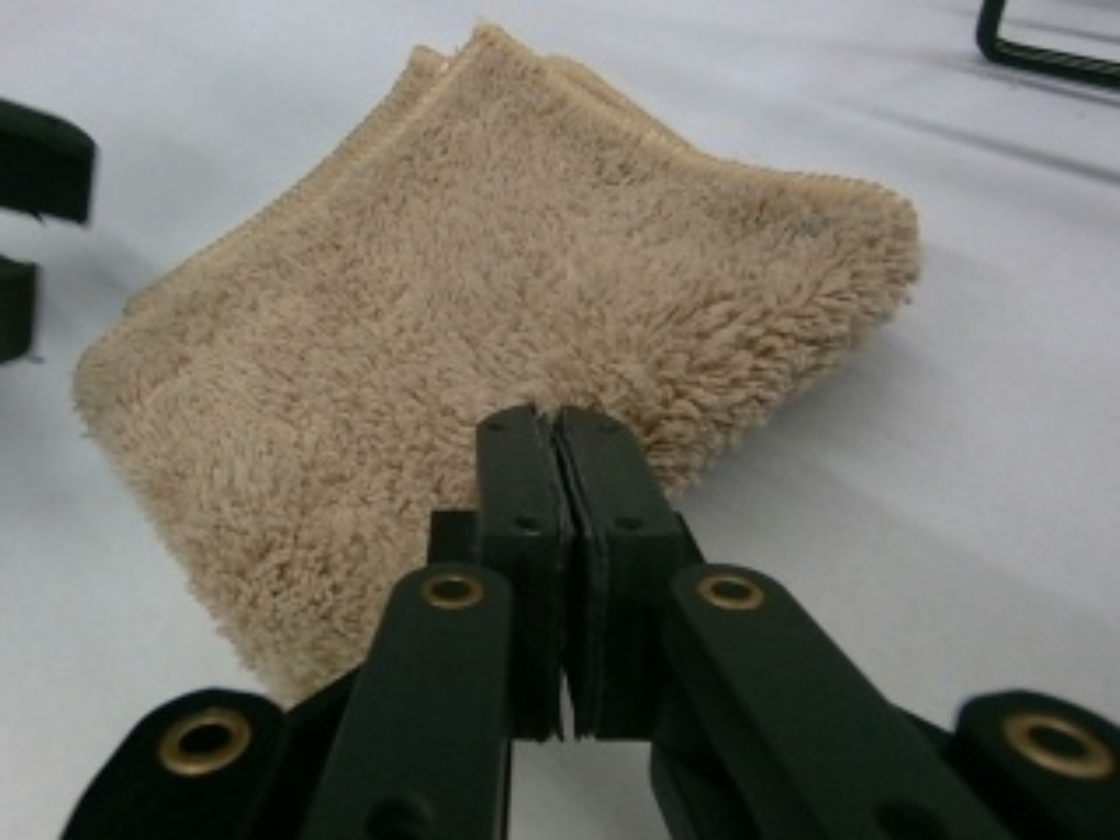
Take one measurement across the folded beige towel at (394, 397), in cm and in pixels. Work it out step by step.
True size: about 12.5 cm
Endpoints: (187, 569), (695, 150)
Size in the image = sqrt((695 - 187)^2 + (569 - 150)^2) = 659 px
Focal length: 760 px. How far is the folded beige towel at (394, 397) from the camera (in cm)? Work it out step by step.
Distance = focal length * true size / size in the image = 760 * 12.5 / 659 = 14.4 cm
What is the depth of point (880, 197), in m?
0.117
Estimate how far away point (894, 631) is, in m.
0.114
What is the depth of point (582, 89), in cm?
17.4
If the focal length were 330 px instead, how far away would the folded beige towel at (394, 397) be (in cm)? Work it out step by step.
Distance = focal length * true size / size in the image = 330 * 12.5 / 659 = 6.3 cm
